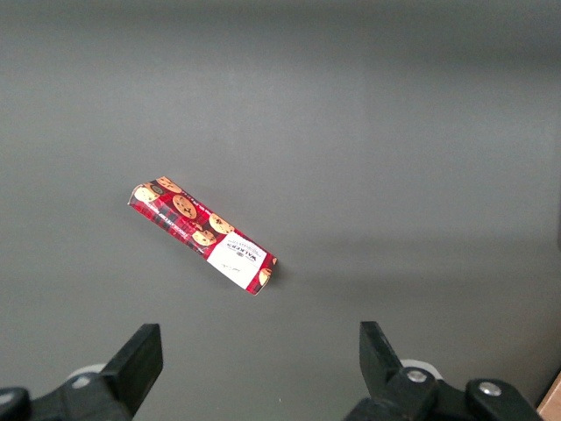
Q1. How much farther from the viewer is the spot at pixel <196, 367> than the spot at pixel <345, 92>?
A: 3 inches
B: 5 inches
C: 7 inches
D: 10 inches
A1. A

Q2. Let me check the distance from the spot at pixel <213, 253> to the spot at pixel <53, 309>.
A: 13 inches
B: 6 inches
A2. A

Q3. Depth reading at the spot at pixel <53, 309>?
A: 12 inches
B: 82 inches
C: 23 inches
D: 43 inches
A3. C

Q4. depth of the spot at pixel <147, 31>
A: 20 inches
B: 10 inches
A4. A

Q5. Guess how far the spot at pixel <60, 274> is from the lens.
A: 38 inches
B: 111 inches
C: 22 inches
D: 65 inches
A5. C

